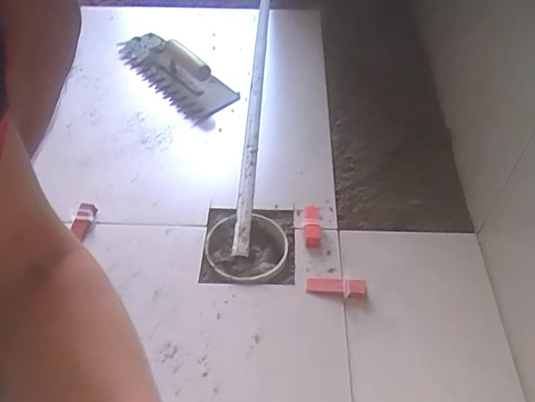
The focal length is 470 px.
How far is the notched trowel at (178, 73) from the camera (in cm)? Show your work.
Opposite edges: (134, 37), (219, 111)
Actual size ~ 20.2 cm
Size in pixels = sqrt((219 - 134)**2 + (111 - 37)**2) = 113 px
Depth = focal length * actual size / size in pixels = 470 * 20.2 / 113 = 84.0 cm
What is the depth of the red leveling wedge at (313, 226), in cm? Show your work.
Opposite edges: (312, 205), (312, 248)
Actual size ~ 5.9 cm
Size in pixels = 248 - 205 = 43 px
Depth = focal length * actual size / size in pixels = 470 * 5.9 / 43 = 64.5 cm
